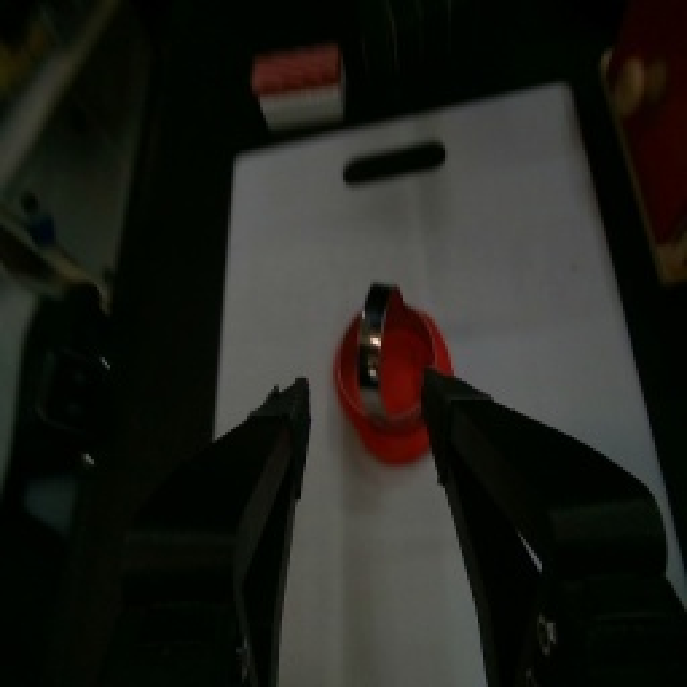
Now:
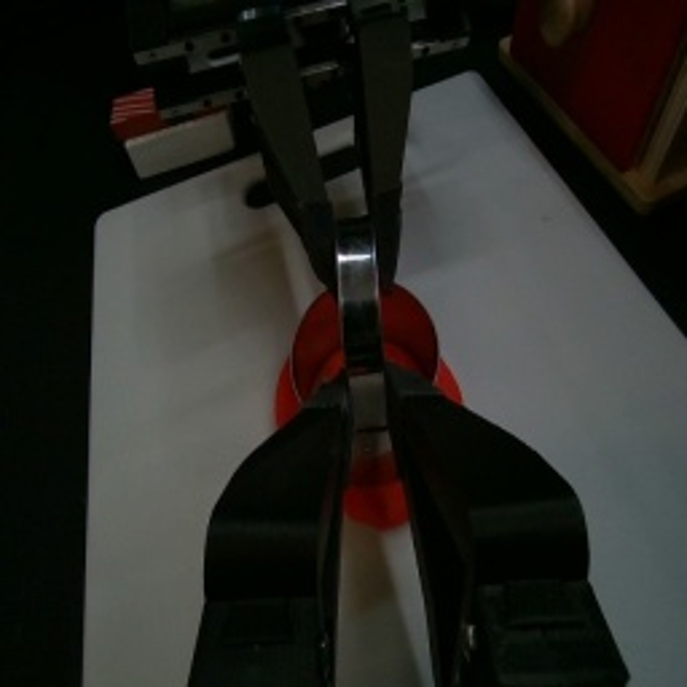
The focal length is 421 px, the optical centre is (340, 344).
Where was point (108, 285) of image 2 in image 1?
[240, 221]
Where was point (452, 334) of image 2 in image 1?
[468, 341]
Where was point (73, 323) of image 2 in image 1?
[216, 245]
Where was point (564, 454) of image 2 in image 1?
hidden
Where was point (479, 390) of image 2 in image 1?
hidden
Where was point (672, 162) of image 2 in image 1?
out of view
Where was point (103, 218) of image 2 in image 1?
[240, 160]
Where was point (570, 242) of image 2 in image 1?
[589, 293]
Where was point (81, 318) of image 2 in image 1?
[221, 242]
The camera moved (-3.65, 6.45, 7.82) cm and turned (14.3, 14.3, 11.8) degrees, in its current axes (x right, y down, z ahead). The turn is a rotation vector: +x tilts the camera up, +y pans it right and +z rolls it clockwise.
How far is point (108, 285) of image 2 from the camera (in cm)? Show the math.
In image 1: (240, 221)
Lens distortion: small, but non-square pixels can throw off triangulation
Depth ≈ 25.9 cm
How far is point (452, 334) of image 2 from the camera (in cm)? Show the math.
In image 1: (468, 341)
Lens distortion: small
Corrected for the turn = (468, 341) rotated by (-14.3, -14.3, -11.8) degrees = (369, 430)
Parallax in y = 430 − 334 = 96 px
Pixels from centre = 430 − 344 = 86 px
Depth = (focal length × move down − pixels from centre × move ahead) / parallax = (421 × 6.45 − 86 × 7.82) / 96 = (2715.45 − 672.52) / 96 = 2042.93 / 96 = 21.3 cm
